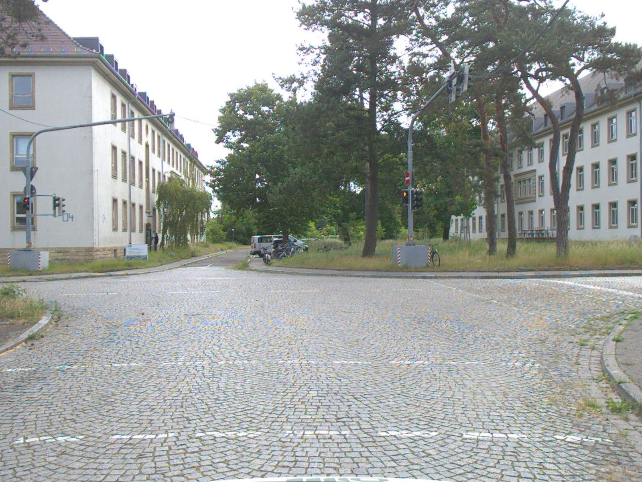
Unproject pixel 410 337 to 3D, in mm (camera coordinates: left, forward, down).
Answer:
(-1407, 10214, 1443)

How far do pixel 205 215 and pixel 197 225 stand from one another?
8.26 ft

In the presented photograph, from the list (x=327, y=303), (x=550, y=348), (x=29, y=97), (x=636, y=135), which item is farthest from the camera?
(x=636, y=135)

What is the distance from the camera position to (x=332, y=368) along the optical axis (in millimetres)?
7818

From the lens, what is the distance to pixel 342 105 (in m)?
32.0

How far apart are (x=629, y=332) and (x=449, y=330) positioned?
276cm

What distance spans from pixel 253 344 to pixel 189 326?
2.67 meters

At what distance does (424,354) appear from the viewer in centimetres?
881

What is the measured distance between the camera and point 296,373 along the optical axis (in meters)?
7.43

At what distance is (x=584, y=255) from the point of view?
28.9 m

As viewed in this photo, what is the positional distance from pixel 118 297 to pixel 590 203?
52255mm

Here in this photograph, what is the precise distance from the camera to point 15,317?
11.7 m

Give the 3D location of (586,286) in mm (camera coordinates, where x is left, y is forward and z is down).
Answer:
(-8035, 19887, 1323)

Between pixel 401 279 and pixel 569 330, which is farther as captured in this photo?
pixel 401 279

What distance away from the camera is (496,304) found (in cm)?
1528

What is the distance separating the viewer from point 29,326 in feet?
36.9

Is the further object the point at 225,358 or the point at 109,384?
the point at 225,358

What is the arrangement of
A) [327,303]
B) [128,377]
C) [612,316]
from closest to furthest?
1. [128,377]
2. [612,316]
3. [327,303]

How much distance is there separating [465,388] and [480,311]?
280 inches

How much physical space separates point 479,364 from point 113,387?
4.40 m

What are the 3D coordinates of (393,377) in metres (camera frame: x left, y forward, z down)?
(-0.80, 7.29, 1.46)

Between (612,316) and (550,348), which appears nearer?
(550,348)

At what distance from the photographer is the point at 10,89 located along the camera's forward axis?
127 ft
